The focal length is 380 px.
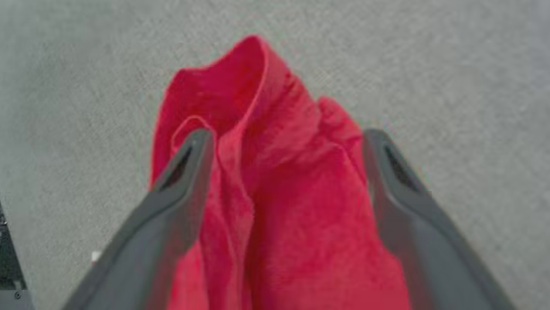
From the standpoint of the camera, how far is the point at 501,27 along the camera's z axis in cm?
20.6

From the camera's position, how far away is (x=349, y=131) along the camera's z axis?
18.1 cm

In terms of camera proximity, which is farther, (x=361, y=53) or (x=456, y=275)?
(x=361, y=53)

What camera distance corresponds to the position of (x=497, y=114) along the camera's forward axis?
189 millimetres

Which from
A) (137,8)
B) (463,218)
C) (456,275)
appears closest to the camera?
(456,275)

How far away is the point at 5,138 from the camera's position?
0.258 m

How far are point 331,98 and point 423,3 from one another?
3.30 inches

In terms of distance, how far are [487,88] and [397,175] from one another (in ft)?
0.456

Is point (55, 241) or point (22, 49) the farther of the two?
point (22, 49)

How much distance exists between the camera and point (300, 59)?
220 mm

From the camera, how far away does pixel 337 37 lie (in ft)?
0.722

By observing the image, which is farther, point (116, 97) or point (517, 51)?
point (116, 97)

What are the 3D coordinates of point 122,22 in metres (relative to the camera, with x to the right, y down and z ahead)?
(-0.107, -0.093, 0.259)

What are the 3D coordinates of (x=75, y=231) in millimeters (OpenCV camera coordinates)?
(-114, 43, 222)

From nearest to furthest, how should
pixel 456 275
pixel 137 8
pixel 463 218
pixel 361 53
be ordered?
pixel 456 275
pixel 463 218
pixel 361 53
pixel 137 8

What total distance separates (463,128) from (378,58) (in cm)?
5.9

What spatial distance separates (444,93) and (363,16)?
68mm

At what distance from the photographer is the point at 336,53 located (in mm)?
216

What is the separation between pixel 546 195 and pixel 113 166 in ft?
0.749

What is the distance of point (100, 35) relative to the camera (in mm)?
261

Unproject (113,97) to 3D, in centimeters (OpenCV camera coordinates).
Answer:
(-10.4, -3.7, 24.3)

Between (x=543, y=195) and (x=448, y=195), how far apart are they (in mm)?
42

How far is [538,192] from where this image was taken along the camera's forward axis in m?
0.175
